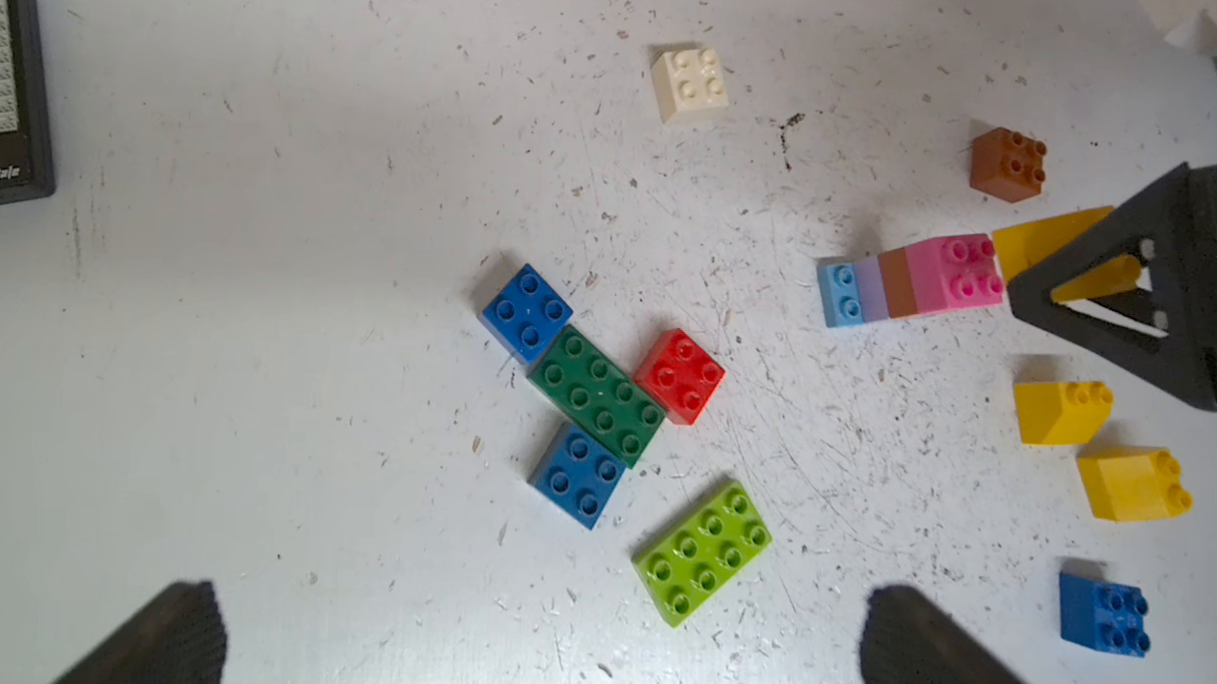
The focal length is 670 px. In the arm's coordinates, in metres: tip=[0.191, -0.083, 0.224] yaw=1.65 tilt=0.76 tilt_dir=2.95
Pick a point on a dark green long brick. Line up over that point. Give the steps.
Dark green long brick: at (589, 386)
Going straight down, the gripper lands at: (425, 489)
Gap right in the image ≈ 0.074 m
Gap up in the image ≈ 0.043 m
Image right, in the arm's axes = (cos(yaw), sin(yaw)) = (cos(1.65), sin(1.65)) = (-0.079, 0.997)
Image up, in the arm's axes = (-sin(yaw), cos(yaw)) = (-0.997, -0.079)
Move = gap right × image right + gap up × image up = 0.074 × (-0.079, 0.997) + 0.043 × (-0.997, -0.079) = (-0.049, 0.070) m
Goal = tip + move = (0.191, -0.083) + (-0.049, 0.070) = (0.142, -0.013) m
Distance to move = √((-0.049)² + 0.070²) = 0.085 m
Already lined up (within 0.02 m)? 0.085 ≥ 0.02, so no
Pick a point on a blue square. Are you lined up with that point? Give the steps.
Blue square: at (1100, 610)
Going straight down, the gripper lands at: (425, 489)
Gap right in the image ≈ 0.343 m
Gap up in the image ≈ -0.060 m
Image right, in the arm's axes = (cos(yaw), sin(yaw)) = (cos(1.65), sin(1.65)) = (-0.079, 0.997)
Image up, in the arm's axes = (-sin(yaw), cos(yaw)) = (-0.997, -0.079)
Move = gap right × image right + gap up × image up = 0.343 × (-0.079, 0.997) + (-0.060) × (-0.997, -0.079) = (0.033, 0.347) m
Goal = tip + move = (0.191, -0.083) + (0.033, 0.347) = (0.224, 0.264) m
Distance to move = √(0.033² + 0.347²) = 0.349 m
Lined up (within 0.02 m)? 0.349 ≥ 0.02, so no
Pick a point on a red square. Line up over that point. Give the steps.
Red square: at (681, 374)
Going straight down, the gripper lands at: (425, 489)
Gap right in the image ≈ 0.118 m
Gap up in the image ≈ 0.049 m
Image right, in the arm's axes = (cos(yaw), sin(yaw)) = (cos(1.65), sin(1.65)) = (-0.079, 0.997)
Image up, in the arm's axes = (-sin(yaw), cos(yaw)) = (-0.997, -0.079)
Move = gap right × image right + gap up × image up = 0.118 × (-0.079, 0.997) + 0.049 × (-0.997, -0.079) = (-0.058, 0.114) m
Goal = tip + move = (0.191, -0.083) + (-0.058, 0.114) = (0.133, 0.031) m
Distance to move = √((-0.058)² + 0.114²) = 0.128 m
Already lined up (within 0.02 m)? 0.128 ≥ 0.02, so no
